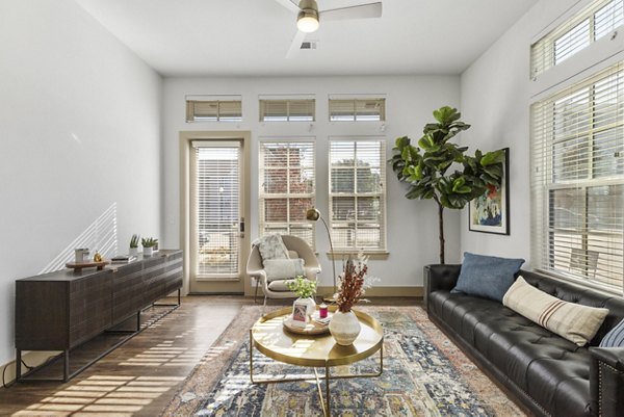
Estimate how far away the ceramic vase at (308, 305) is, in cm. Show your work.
Edge pixels: (294, 304), (316, 304)
True size ≈ 16.9 cm
Size in the image = 316 - 294 = 22 px
Focal length ≈ 340 px
Depth = focal length · true size / size in the image = 340 · 16.9 / 22 = 261.2 cm
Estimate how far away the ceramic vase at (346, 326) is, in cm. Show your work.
Edge pixels: (345, 311), (345, 346)
True size ≈ 22.2 cm
Size in the image = 346 - 311 = 35 px
Depth = focal length · true size / size in the image = 340 · 22.2 / 35 = 215.7 cm
